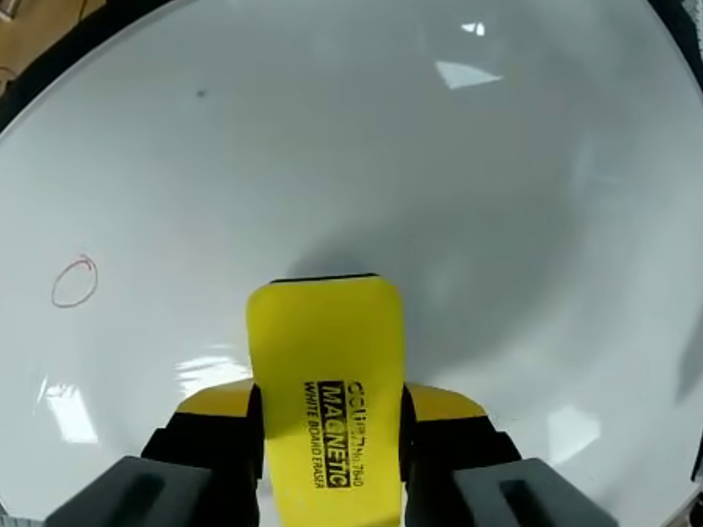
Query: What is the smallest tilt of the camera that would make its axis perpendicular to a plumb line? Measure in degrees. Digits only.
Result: 89
